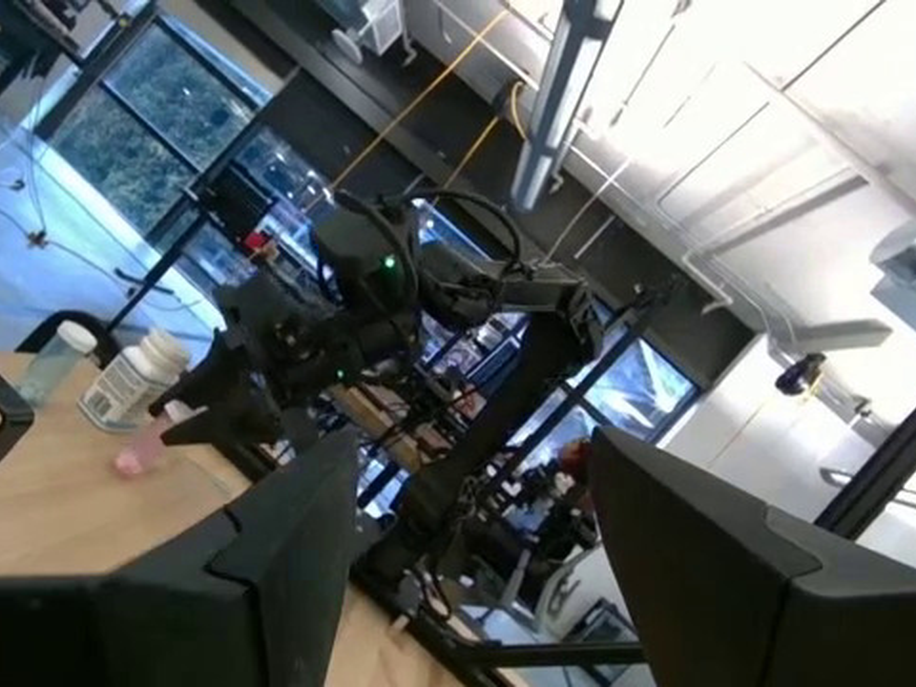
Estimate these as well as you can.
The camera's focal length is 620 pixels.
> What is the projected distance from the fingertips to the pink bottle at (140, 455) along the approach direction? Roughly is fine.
Ignoring sideways offset, the pink bottle at (140, 455) is ahead of the fingertips along the gripper's axis by 32 centimeters.
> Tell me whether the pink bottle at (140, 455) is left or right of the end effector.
From the hand's current position, the pink bottle at (140, 455) is to the left.
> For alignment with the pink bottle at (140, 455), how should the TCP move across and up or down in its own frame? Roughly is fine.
Aligning the claw with the pink bottle at (140, 455) in the gripper's own frame takes 22 centimeters left and 18 centimeters down.
